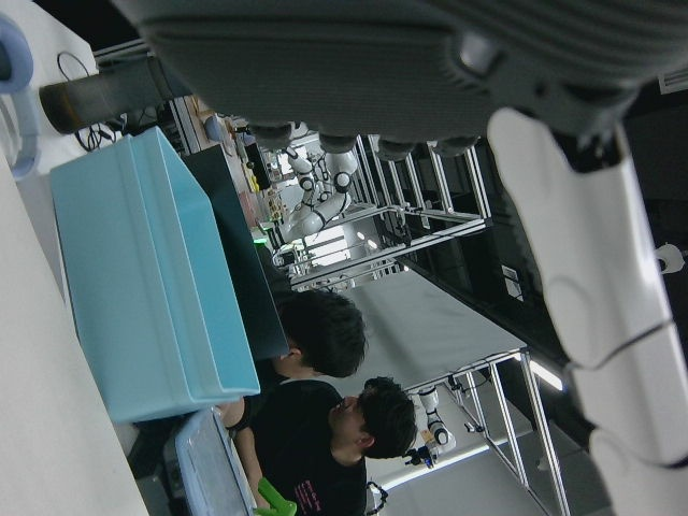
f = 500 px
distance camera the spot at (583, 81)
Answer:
6.5 cm.
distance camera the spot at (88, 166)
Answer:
57.3 cm.
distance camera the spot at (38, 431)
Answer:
39.2 cm.
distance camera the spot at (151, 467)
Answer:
62.1 cm.
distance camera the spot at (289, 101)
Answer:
9.1 cm.
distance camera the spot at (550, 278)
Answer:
8.9 cm.
